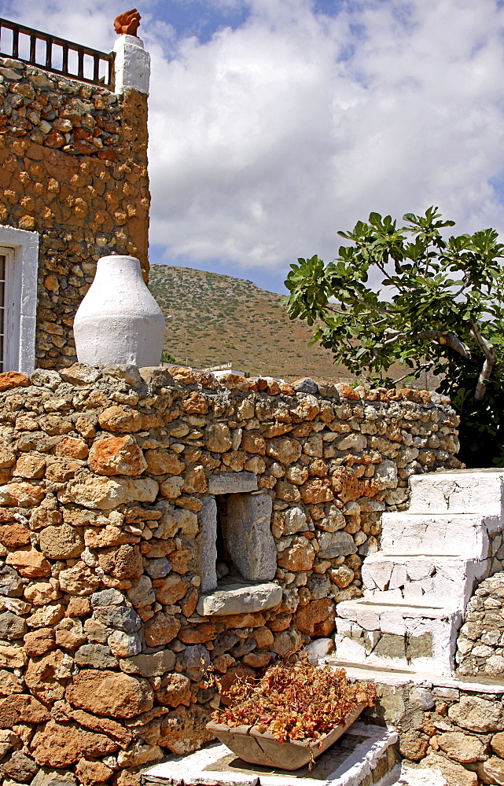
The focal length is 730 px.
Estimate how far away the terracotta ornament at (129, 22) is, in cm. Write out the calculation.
Edge pixels: (134, 8), (134, 36)
Real size ≈ 27.7 cm
Size in pixels = 36 - 8 = 28 px
Depth = focal length × real size / size in pixels = 730 × 27.7 / 28 = 722.2 cm
